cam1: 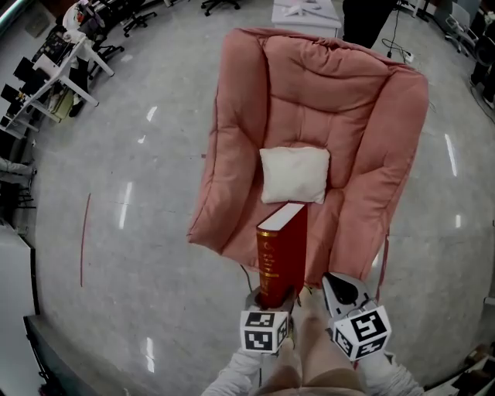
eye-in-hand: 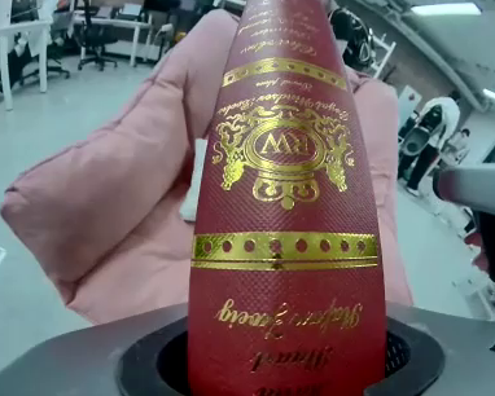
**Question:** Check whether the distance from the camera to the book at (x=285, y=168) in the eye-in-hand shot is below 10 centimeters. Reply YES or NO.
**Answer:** YES

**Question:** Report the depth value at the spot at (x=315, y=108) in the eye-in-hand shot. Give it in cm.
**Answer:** 7.3

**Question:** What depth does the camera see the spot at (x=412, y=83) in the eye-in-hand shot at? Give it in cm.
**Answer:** 282.2

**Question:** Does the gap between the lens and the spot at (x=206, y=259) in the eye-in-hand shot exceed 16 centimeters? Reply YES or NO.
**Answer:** NO

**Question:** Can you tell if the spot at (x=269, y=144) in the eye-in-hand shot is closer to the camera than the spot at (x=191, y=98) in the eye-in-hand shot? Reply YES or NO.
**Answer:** YES

